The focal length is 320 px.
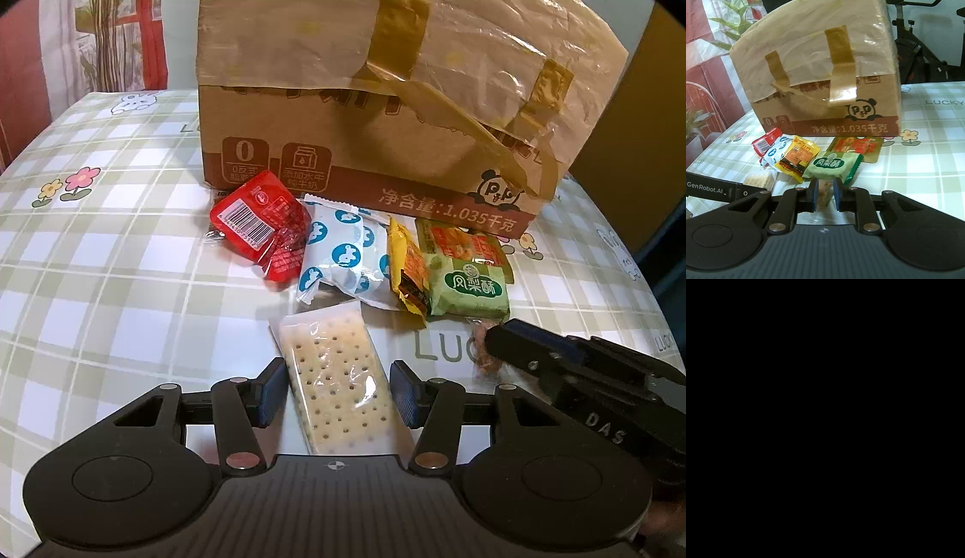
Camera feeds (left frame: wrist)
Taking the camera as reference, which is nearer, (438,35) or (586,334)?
(438,35)

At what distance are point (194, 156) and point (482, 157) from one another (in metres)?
0.253

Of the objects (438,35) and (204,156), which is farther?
(204,156)

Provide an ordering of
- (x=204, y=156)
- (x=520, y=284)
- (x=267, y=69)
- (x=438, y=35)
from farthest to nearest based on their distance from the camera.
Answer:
(x=520, y=284)
(x=204, y=156)
(x=267, y=69)
(x=438, y=35)

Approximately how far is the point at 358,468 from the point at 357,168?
20.5 centimetres

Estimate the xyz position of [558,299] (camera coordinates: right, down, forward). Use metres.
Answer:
(0.201, 0.008, 0.242)

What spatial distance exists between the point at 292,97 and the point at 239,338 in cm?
15.1

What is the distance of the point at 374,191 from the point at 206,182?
0.135 meters

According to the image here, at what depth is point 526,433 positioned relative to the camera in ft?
0.207

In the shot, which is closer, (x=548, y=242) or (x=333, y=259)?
(x=333, y=259)

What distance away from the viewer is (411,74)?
157 millimetres

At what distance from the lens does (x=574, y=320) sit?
0.758ft

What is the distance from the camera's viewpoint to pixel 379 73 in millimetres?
158

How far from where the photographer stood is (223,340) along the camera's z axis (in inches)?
6.75

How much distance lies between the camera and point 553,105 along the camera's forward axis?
0.158 meters

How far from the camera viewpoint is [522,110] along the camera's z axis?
0.165 m

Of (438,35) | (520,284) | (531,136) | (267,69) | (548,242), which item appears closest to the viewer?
(438,35)

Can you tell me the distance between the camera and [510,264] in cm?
25.4

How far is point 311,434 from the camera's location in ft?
0.437

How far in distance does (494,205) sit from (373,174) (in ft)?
0.353

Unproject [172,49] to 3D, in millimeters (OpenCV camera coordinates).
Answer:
(-549, -800, 732)

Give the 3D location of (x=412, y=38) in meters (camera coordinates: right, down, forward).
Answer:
(0.043, -0.144, 0.137)

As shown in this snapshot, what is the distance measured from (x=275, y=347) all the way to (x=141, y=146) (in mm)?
266
